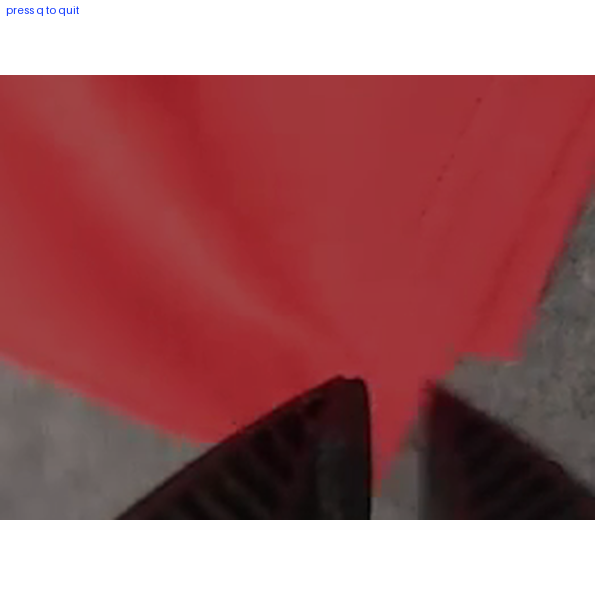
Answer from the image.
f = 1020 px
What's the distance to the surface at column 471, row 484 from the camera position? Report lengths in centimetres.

Depth: 11.4 cm.

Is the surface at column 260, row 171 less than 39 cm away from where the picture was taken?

Yes

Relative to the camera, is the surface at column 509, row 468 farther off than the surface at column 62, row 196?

No

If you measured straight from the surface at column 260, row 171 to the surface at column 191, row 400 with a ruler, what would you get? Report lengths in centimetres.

I get 5.2 cm.

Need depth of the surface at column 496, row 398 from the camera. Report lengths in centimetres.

Looks like 20.6 cm.

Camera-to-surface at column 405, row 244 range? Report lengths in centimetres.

About 19.0 cm from the camera.

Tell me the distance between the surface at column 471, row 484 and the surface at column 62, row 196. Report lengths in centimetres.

~10.9 cm

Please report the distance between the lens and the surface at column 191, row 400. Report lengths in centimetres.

Somewhere near 21.3 cm.

